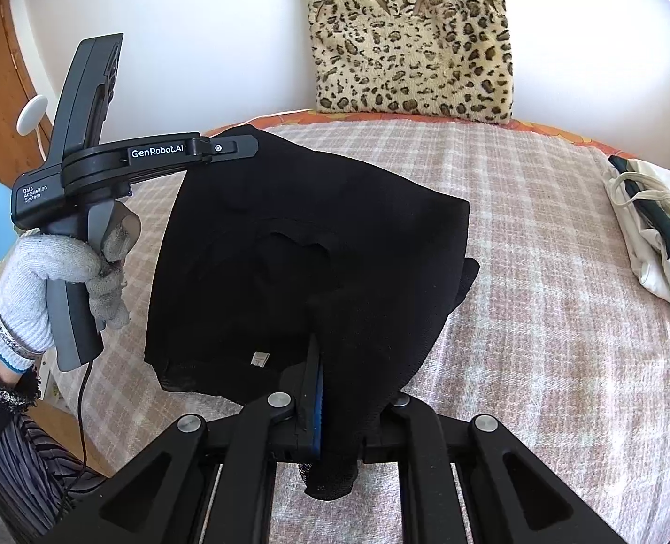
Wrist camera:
Depth reading at the black garment near <312, 255>? (in inches) 6.5
Is the point at <342, 483> further back in the scene than the checked bed cover near <542, 302>? No
What is the depth value of the point at <130, 399>? (in inches) 6.7
Which of the point at <130, 81> and the small white label near <259, 359> is at the front, depth-wise? small white label near <259, 359>
